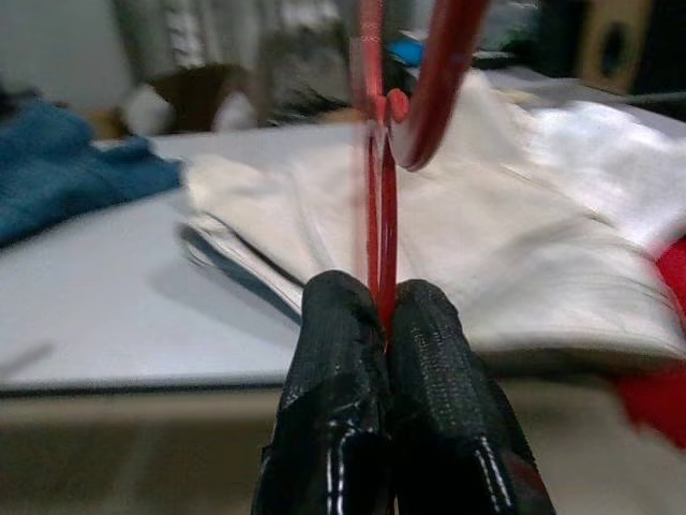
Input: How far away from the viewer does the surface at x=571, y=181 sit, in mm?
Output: roughly 398 millimeters
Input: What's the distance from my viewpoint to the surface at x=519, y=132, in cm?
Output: roughly 43.1 centimeters
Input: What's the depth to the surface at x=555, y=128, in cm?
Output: roughly 45.7 centimeters
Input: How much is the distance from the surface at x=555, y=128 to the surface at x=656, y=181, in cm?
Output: roughly 12.6 centimeters
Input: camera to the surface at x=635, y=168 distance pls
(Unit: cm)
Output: roughly 37.2 centimeters
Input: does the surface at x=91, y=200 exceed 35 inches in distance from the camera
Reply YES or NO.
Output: NO
